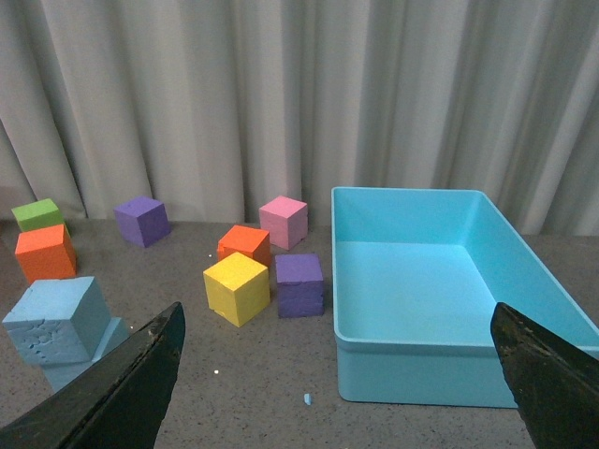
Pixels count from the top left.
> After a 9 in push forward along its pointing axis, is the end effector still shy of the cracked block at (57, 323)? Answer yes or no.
No.
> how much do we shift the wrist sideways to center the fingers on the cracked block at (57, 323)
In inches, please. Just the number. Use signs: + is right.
-8.7
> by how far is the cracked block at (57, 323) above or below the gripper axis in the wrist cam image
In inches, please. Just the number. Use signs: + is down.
6.4
